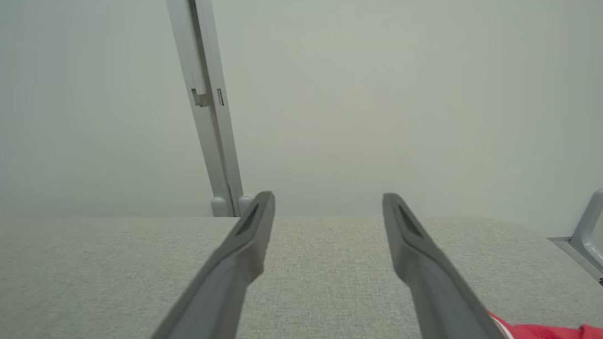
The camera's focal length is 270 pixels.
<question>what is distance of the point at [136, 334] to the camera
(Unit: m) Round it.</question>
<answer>About 0.23m.</answer>
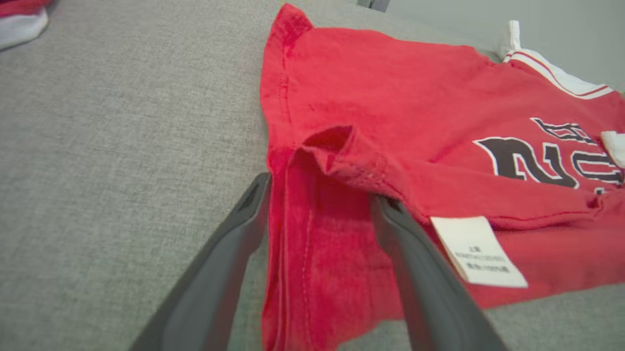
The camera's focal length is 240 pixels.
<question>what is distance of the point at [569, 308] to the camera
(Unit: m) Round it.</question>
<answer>About 0.12m.</answer>
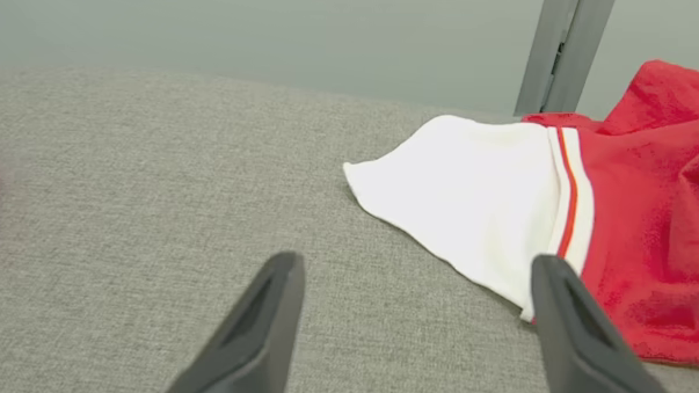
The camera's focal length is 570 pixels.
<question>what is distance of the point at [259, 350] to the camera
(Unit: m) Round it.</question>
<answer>About 0.08m.</answer>
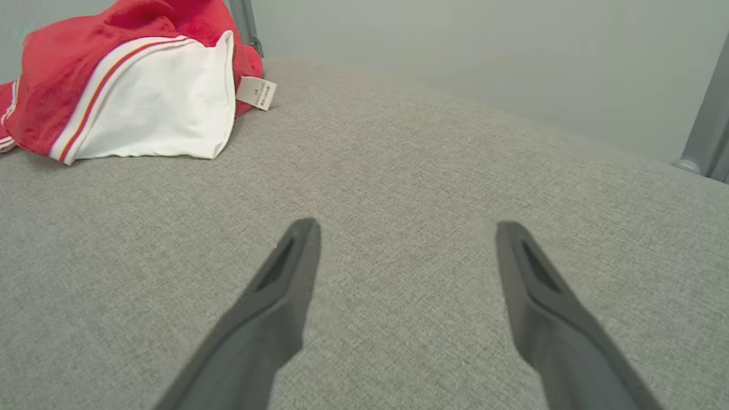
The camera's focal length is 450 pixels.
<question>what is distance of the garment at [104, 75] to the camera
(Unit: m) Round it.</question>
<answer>About 0.35m.</answer>
